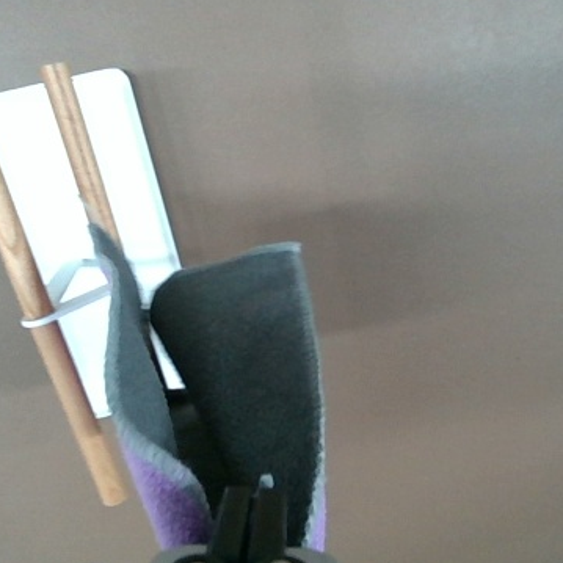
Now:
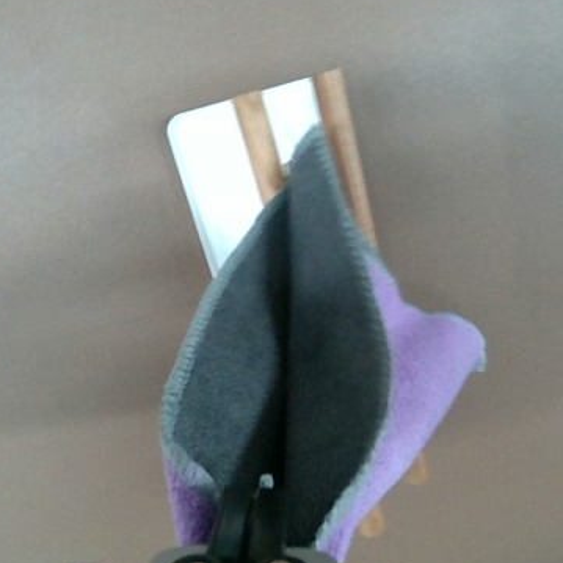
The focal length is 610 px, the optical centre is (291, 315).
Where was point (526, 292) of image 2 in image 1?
[345, 289]
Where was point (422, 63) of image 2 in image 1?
[227, 60]
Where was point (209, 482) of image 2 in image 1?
moved
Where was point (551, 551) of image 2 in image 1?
[383, 545]
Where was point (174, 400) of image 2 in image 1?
moved
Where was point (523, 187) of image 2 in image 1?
[337, 186]
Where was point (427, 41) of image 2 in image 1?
[231, 39]
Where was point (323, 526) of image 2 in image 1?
moved
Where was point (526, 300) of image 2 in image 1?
[345, 297]
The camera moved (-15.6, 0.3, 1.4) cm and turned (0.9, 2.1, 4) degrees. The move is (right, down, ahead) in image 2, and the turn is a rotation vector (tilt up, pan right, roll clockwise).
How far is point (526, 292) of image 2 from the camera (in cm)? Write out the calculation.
Same point in image 1: (345, 289)
Lens distortion: small
Corrected for the turn = (345, 289) rotated by (-0.9, -2.1, -4) degrees = (321, 296)
Parallax in x = 321 - 526 = -205 px
Pixels from centre = 321 - 291 = 30 px
Depth = (focal length * move right - pixels from centre * move ahead) / parallax = (610 * (-15.6) - 30 * 1.4) / (-205) = (-9516 - 42) / (-205) = -9558 / (-205) = 46.6 cm
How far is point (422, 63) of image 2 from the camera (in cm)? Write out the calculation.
Same point in image 1: (227, 60)
Lens distortion: small
Corrected for the turn = (227, 60) rotated by (-0.9, -2.1, -4) degrees = (187, 76)
Parallax in x = 187 - 422 = -235 px
Pixels from centre = 187 - 291 = -104 px
Depth = (focal length * move right - pixels from centre * move ahead) / parallax = (610 * (-15.6) - (-104) * 1.4) / (-235) = (-9516 - (-145.6)) / (-235) = -9370.4 / (-235) = 39.9 cm
